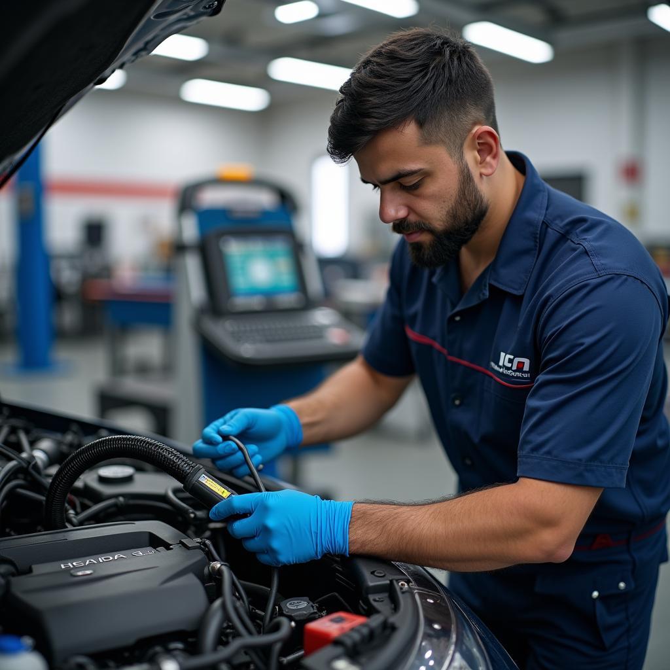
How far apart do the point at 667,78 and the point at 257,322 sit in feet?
23.2

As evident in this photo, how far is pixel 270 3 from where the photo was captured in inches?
221

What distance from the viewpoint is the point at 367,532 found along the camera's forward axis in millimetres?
932

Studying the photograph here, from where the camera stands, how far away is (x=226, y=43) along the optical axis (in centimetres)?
834

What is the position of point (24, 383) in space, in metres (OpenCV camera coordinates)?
(-2.56, 0.40, 5.93)

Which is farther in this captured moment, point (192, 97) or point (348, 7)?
point (192, 97)

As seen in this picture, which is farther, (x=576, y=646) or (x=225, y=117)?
(x=225, y=117)

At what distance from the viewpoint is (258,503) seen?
37.2 inches

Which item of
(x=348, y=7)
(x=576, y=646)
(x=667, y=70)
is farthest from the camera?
(x=667, y=70)

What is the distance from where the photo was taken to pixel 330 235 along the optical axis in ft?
38.3

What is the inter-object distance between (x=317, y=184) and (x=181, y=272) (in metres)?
9.09

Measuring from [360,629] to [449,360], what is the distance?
0.66 metres

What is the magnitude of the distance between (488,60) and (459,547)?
28.8 feet

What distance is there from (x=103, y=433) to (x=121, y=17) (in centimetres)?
75

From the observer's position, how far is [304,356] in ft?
8.43

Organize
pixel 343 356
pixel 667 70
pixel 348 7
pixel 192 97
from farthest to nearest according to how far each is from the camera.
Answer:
pixel 192 97 → pixel 667 70 → pixel 348 7 → pixel 343 356

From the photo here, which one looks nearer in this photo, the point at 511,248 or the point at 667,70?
the point at 511,248

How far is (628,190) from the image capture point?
316 inches

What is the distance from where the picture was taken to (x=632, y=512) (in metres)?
1.11

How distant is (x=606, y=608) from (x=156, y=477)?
0.76m

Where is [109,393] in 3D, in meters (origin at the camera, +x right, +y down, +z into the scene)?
(-0.98, 0.25, 3.13)

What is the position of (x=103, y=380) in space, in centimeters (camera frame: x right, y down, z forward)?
(-195, 38, 607)

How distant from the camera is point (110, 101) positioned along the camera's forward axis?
1057 centimetres
